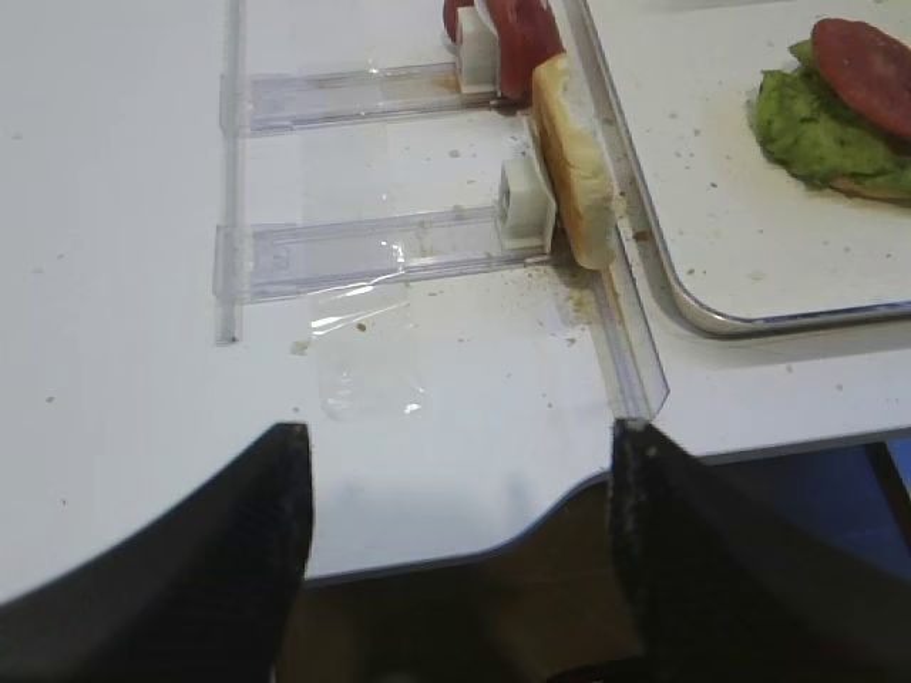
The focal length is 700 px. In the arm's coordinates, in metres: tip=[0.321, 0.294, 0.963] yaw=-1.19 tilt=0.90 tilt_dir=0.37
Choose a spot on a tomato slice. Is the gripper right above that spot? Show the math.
Tomato slice: at (864, 64)
Where the gripper would land: (449, 598)
Offset right in the image ≈ 0.195 m
Offset up in the image ≈ 0.229 m
Image right, in the arm's axes = (cos(yaw), sin(yaw)) = (cos(-1.19), sin(-1.19)) = (0.372, -0.928)
Image up, in the arm's axes = (-sin(yaw), cos(yaw)) = (0.928, 0.372)
Move = offset right × image right + offset up × image up = 0.195 × (0.372, -0.928) + 0.229 × (0.928, 0.372) = (0.285, -0.096) m
New position = tip + move = (0.321, 0.294) + (0.285, -0.096) = (0.606, 0.198) m
Distance to move = √(0.285² + (-0.096)²) = 0.301 m
Lined up (within 0.02 m)? 0.301 ≥ 0.02, so no
